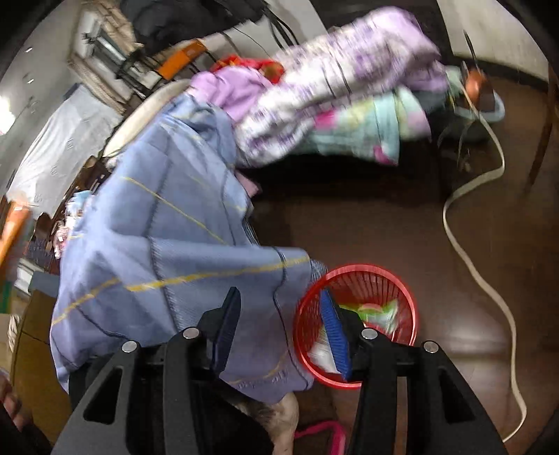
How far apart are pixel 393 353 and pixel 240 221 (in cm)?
43.9

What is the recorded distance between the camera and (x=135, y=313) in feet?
0.610

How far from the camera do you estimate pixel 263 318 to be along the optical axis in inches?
10.82

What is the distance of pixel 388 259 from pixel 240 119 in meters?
0.528

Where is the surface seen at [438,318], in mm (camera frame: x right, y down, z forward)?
(359, 181, 369)

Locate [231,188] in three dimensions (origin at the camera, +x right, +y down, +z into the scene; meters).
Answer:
(-0.117, -0.120, 0.496)

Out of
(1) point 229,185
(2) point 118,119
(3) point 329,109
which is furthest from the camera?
(2) point 118,119

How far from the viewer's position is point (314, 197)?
715 mm

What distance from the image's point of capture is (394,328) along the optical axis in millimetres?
338

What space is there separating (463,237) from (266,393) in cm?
56.3

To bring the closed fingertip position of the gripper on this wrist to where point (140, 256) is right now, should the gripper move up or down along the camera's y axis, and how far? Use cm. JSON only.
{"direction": "up", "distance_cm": 2.0}

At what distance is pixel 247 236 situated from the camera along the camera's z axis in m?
0.462

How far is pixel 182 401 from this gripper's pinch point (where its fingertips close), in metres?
0.092

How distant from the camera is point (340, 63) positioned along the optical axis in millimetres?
290

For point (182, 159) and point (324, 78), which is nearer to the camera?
point (324, 78)

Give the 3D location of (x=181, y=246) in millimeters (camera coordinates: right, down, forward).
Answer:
(-99, 8, 198)

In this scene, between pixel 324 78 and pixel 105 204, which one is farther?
pixel 324 78

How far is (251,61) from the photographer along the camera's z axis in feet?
2.378

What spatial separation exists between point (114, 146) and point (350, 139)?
4.302ft

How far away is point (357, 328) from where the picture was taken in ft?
0.270

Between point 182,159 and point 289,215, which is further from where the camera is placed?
point 289,215

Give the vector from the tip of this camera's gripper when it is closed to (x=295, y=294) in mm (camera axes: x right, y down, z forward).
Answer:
(21, 50, 194)

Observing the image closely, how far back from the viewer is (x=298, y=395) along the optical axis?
0.441 m

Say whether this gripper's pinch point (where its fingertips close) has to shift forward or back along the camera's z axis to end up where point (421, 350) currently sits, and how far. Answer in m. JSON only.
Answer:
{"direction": "back", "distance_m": 0.066}

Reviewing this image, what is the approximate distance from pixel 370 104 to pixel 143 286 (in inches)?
17.62

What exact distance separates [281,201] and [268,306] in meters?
0.547

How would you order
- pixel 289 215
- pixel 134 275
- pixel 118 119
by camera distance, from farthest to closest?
pixel 118 119 > pixel 289 215 > pixel 134 275
